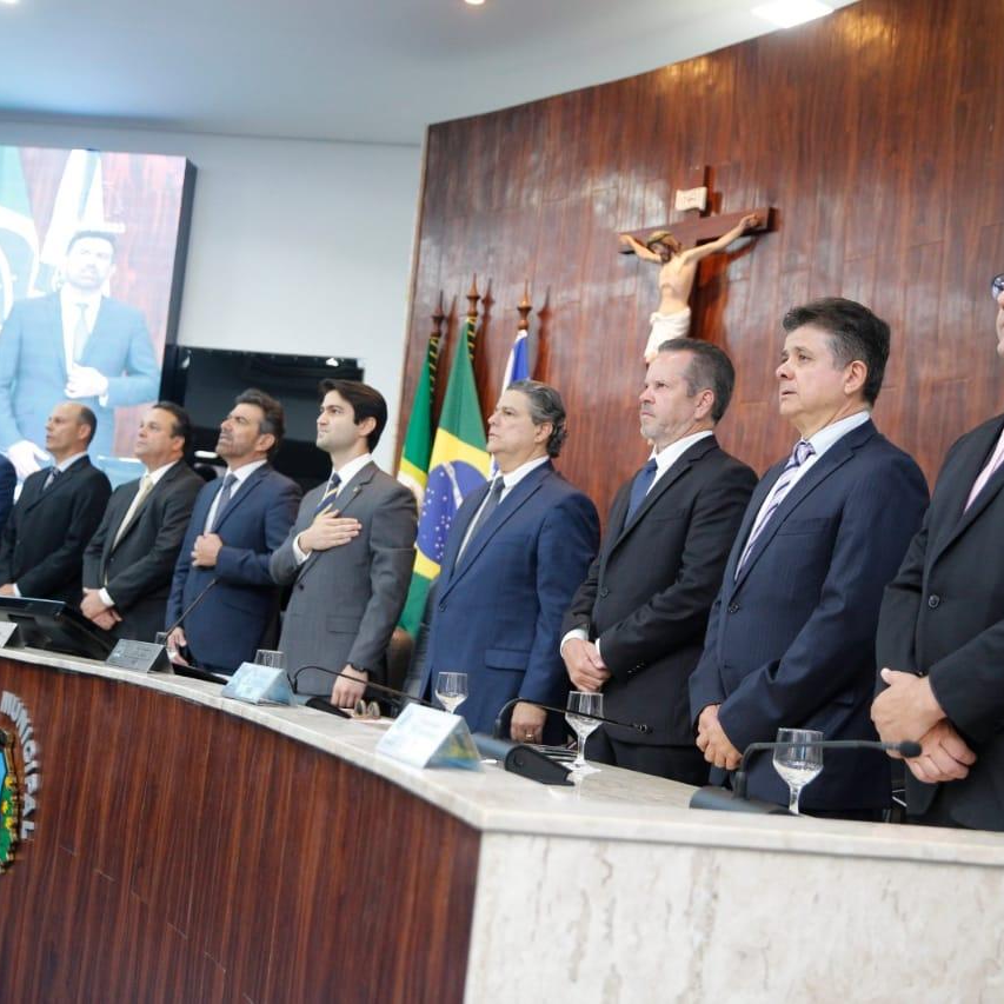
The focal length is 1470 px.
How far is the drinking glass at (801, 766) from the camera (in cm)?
177.7
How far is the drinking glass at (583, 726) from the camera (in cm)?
219.7
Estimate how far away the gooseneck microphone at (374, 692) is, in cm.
266.4
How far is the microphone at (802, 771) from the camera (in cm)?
171.4
